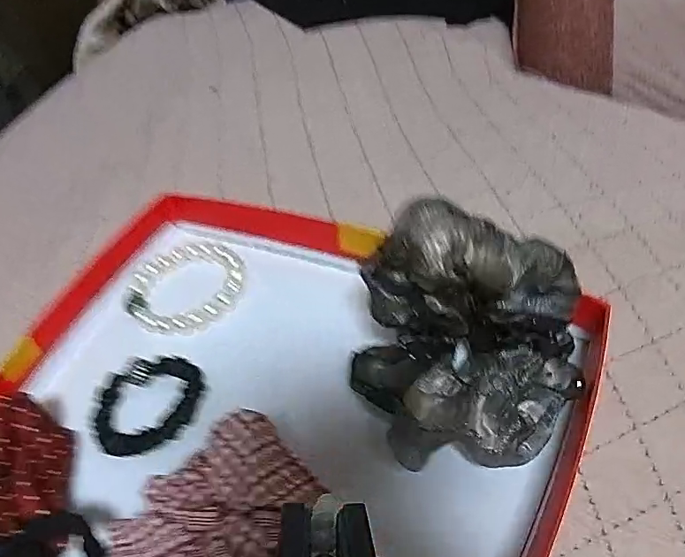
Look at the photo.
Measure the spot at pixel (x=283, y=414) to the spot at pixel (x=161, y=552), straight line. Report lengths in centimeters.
8.5cm
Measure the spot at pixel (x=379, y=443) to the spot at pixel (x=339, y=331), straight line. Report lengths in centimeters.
6.3cm
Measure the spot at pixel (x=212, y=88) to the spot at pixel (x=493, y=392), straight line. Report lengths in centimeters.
40.7cm
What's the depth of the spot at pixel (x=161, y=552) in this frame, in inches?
6.3in
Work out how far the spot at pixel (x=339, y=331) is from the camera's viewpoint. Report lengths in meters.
0.260m
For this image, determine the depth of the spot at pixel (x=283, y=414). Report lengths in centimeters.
23.1cm
